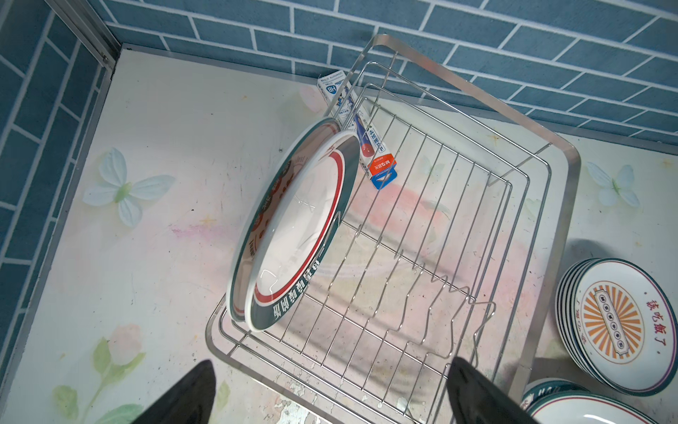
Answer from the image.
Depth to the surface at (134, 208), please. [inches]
13.3 in
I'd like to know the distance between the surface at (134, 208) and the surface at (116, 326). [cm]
14.7 cm
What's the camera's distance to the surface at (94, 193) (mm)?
335 mm
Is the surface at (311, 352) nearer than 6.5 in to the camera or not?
No
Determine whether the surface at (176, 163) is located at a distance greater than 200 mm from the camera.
Yes
